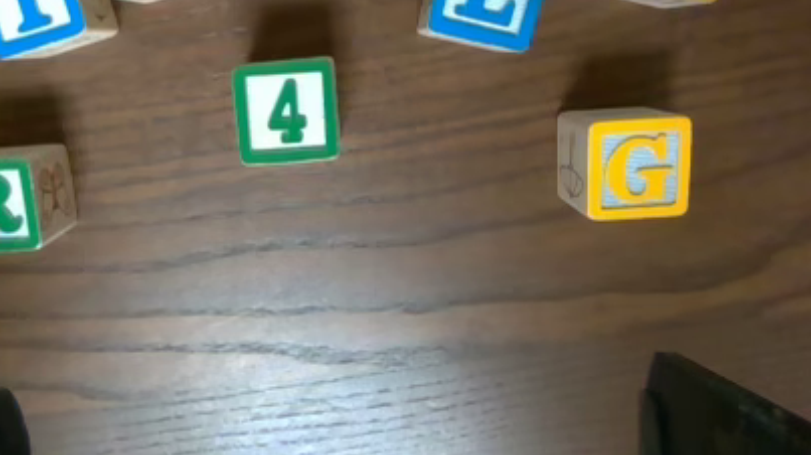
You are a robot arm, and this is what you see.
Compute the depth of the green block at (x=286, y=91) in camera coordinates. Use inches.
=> That's 7.6 in.
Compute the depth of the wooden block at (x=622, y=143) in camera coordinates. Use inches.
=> That's 7.5 in.
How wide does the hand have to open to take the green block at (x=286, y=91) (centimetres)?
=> Around 3.0 cm, I'd say.
